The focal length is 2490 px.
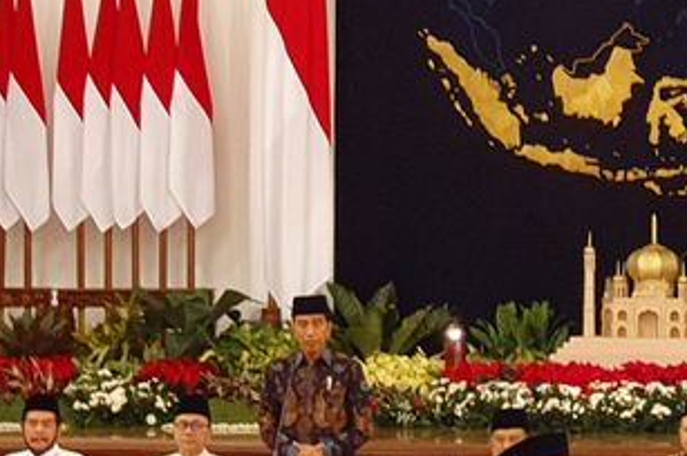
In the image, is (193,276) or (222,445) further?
(193,276)

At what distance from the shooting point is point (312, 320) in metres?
11.6

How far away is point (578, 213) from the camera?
18.0 meters

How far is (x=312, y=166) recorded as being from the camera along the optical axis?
1731cm

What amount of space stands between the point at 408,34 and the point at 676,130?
210 centimetres

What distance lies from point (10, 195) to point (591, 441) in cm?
596

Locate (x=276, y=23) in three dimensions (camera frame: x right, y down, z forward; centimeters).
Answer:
(-46, -141, 1729)

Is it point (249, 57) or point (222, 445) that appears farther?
point (249, 57)

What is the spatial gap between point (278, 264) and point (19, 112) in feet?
7.67

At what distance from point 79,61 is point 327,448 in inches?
278

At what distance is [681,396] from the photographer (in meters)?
14.8

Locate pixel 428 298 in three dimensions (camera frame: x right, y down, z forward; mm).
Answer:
(619, 513, 18141)

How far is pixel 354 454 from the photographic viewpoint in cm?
1189

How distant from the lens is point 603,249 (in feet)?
58.7

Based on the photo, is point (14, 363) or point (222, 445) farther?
point (14, 363)

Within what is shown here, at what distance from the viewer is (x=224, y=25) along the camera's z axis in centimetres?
1829

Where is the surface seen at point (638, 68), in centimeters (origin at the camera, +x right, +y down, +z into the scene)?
(213, -115, 1794)

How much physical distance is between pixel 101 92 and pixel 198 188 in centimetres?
100

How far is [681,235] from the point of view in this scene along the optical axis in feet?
58.3

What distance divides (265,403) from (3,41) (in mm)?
6963

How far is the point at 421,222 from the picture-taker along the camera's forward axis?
18.2 m
